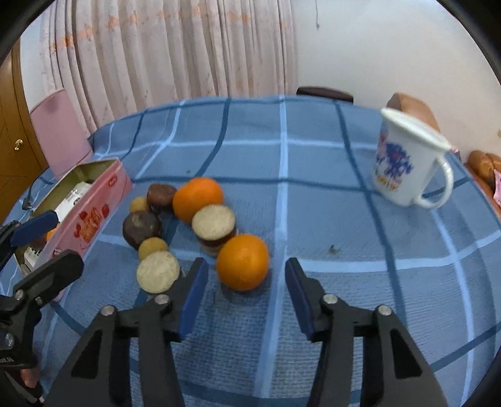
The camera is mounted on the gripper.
Query: To bring the brown fruit at (141, 225) to the middle of the view, should the image content be dragged right or left? Format: JSON
Result: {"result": "right"}
Query: If the white mug were pushed sideways toward the image's middle, would it go left or right? Format: JSON
Result: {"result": "left"}
Query: To move the view from the white mug over to the brown fruit at (141, 225), should the frame pan right or left? Format: JSON
Result: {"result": "left"}
